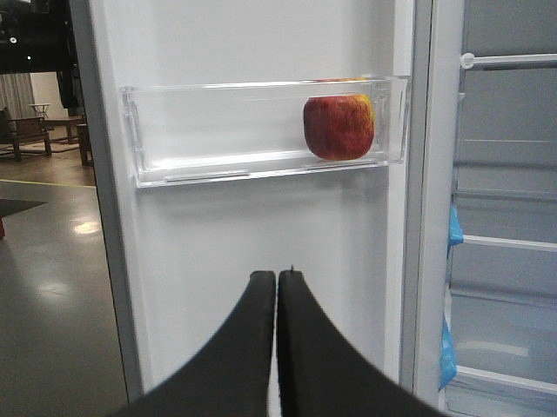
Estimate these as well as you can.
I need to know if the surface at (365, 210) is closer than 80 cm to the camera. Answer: yes
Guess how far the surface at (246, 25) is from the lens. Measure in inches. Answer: approx. 17.6 in
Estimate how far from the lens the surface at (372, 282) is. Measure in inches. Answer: approx. 21.7 in
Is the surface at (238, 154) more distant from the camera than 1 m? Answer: no
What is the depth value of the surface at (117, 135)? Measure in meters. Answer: approx. 0.406 m
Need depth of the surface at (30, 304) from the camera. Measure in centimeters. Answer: approx. 241.7 cm
